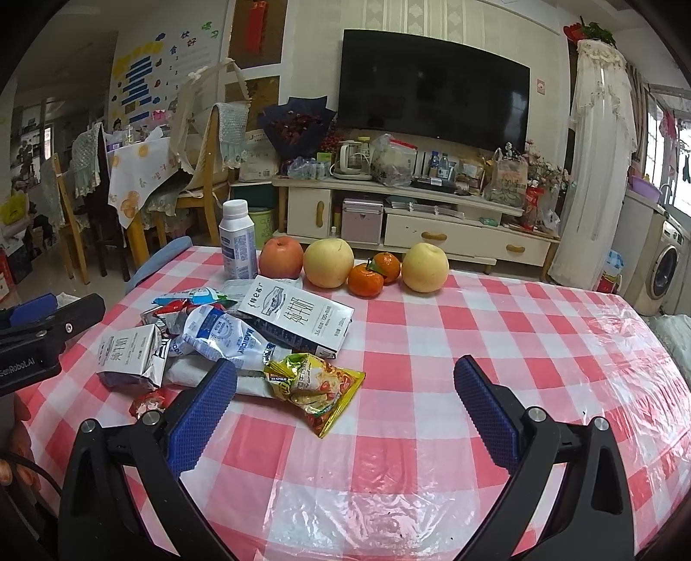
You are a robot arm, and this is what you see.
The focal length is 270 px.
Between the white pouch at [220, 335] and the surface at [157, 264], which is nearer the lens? I'd say the white pouch at [220, 335].
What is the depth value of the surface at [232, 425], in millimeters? I'd estimate 208 millimeters.
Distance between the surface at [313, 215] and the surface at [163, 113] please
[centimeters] Straight line: 121.0 centimeters.
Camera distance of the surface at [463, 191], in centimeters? 137.8 centimeters, roughly.
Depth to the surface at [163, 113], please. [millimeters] That's 1075 millimeters.
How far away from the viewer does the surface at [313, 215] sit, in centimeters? It's about 144.2 centimeters away.
